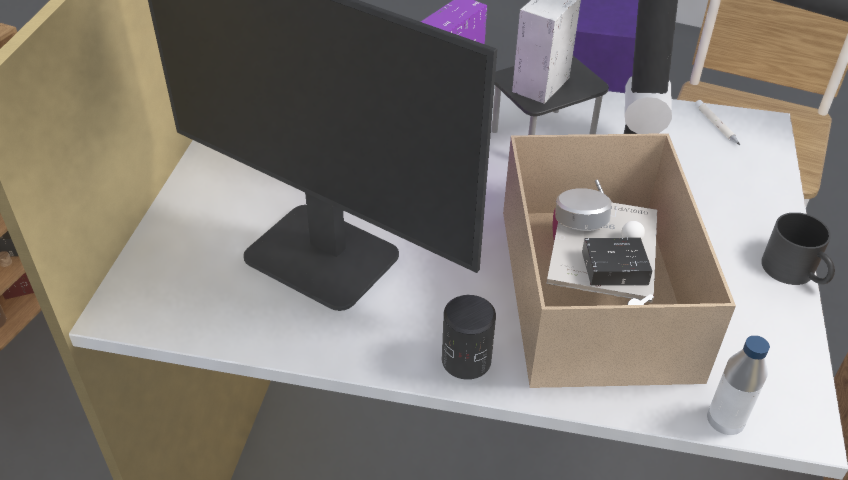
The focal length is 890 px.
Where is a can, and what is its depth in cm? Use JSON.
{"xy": [583, 209], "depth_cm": 135.2}
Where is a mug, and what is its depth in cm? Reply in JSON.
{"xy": [794, 257], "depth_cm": 141.5}
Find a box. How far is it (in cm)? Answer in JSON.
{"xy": [616, 261], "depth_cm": 127.9}
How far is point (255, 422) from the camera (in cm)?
237.6
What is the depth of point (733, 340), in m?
1.366
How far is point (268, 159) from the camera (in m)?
1.400
